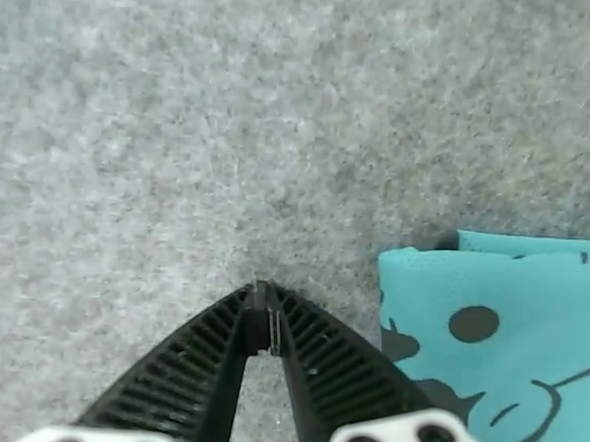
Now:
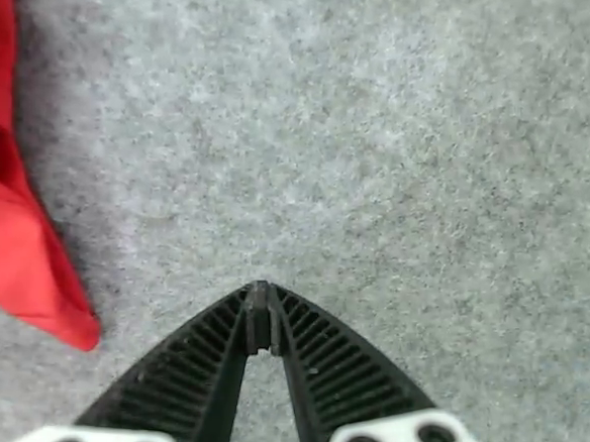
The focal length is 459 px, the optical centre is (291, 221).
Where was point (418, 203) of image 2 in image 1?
[168, 103]
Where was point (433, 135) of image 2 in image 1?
[142, 9]
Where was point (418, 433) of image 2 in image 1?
on the gripper
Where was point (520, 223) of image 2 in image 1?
[308, 78]
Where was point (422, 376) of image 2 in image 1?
hidden
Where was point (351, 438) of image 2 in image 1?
on the gripper
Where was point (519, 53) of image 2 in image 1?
out of view
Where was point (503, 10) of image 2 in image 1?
out of view
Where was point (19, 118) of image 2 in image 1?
out of view
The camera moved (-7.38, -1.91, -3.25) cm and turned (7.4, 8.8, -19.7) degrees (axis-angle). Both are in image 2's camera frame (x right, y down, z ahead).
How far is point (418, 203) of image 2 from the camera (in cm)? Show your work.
Match in image 1: (168, 103)
Lens distortion: small
With the camera's turn undone = (168, 103) rotated by (-7.4, -8.8, 19.7) degrees = (134, 113)
Parallax in x = 134 − 418 = -284 px
Pixels from centre = 134 − 291 = -157 px
Depth = (focal length × move right − pixels from centre × move ahead) / parallax = (459 × (-7.38) − (-157) × (-3.25)) / (-284) = (-3387.42 − 510.25) / (-284) = -3897.67 / (-284) = 13.7 cm
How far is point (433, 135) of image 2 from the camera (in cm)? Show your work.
Match in image 1: (142, 9)
Lens distortion: small
With the camera's turn undone = (142, 9) rotated by (-7.4, -8.8, 19.7) degrees = (144, 19)
Parallax in x = 144 − 433 = -289 px
Pixels from centre = 144 − 291 = -147 px
Depth = (focal length × move right − pixels from centre × move ahead) / parallax = (459 × (-7.38) − (-147) × (-3.25)) / (-289) = (-3387.42 − 477.75) / (-289) = -3865.17 / (-289) = 13.4 cm
